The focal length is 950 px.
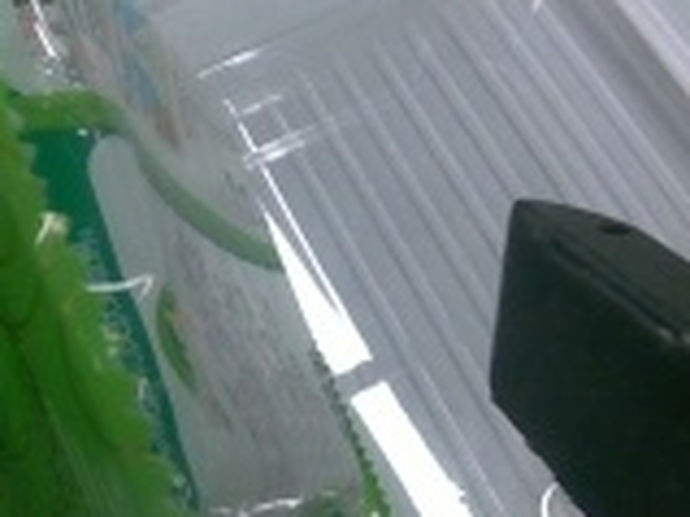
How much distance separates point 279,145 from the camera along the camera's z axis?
233 millimetres

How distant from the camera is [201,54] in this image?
23.9 cm

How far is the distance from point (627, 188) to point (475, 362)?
5.5cm

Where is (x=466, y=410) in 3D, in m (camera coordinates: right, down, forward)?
(0.024, 0.032, 0.215)

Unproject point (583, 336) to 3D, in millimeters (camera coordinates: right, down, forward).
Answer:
(21, 7, 94)

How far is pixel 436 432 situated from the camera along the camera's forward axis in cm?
21.3

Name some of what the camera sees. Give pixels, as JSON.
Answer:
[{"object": "green packet", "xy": [45, 341]}]

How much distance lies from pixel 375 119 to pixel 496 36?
3.8cm

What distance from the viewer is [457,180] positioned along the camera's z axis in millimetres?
233

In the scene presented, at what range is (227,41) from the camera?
24.2cm

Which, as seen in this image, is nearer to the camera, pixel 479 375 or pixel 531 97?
pixel 479 375

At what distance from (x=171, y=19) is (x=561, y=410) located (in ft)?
0.577

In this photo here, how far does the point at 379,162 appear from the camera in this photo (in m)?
0.233

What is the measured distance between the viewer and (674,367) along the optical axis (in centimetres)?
8.3

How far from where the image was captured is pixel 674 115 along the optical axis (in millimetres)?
242

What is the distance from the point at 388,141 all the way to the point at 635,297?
0.495ft

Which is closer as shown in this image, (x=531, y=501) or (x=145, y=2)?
(x=531, y=501)
